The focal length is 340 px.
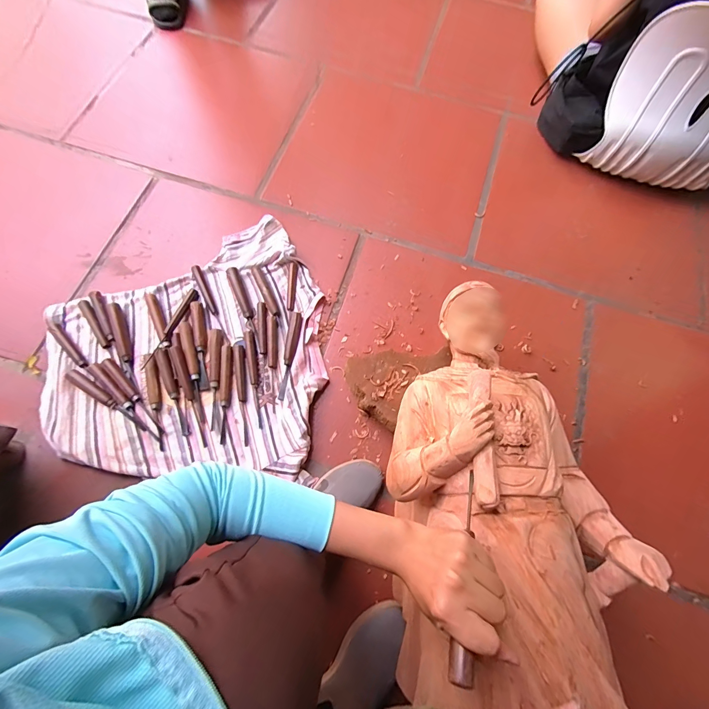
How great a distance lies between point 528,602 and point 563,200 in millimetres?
945

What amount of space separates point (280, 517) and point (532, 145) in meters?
1.132

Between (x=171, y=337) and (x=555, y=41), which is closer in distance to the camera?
(x=171, y=337)

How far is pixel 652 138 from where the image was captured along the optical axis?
0.783 metres

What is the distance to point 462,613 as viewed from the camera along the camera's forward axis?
0.856 ft

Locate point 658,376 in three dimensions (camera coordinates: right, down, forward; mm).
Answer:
(624, 45, 704)

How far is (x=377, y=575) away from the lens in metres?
0.563

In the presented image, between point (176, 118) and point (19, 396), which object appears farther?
point (176, 118)

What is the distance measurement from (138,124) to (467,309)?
1.196 metres

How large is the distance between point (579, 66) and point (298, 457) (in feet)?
3.644

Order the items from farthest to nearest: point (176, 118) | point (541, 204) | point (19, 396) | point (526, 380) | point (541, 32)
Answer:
point (176, 118), point (541, 32), point (541, 204), point (19, 396), point (526, 380)

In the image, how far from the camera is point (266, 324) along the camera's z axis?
0.703 m

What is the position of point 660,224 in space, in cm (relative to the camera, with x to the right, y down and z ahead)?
(76.5, -32.5, 86.0)

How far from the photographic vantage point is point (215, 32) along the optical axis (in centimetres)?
124.0

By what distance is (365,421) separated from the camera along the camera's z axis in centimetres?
64.4

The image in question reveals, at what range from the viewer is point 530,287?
2.556 feet

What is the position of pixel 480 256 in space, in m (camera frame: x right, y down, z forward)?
(0.298, -0.233, 0.815)

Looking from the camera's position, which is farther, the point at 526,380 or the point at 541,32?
the point at 541,32

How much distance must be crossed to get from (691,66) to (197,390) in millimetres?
1166

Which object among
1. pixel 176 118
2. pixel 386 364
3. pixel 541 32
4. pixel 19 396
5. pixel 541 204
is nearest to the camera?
pixel 386 364

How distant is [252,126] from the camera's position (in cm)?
141.9

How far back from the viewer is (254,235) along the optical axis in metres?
0.785

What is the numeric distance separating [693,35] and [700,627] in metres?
1.064
